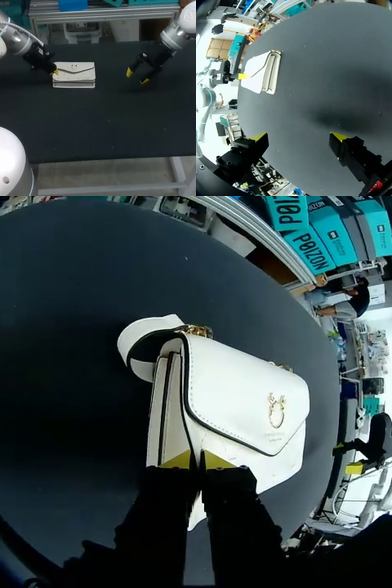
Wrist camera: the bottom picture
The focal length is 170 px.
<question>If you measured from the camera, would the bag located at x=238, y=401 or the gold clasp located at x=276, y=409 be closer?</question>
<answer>bag</answer>
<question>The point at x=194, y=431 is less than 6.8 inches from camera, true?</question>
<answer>Yes</answer>
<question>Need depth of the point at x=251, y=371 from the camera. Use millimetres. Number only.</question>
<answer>129</answer>
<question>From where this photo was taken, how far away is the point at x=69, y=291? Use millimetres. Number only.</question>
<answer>104</answer>
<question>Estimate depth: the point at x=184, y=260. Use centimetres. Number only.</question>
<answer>16.8</answer>
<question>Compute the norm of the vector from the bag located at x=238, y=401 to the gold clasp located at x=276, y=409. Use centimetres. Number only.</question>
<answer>4.9</answer>
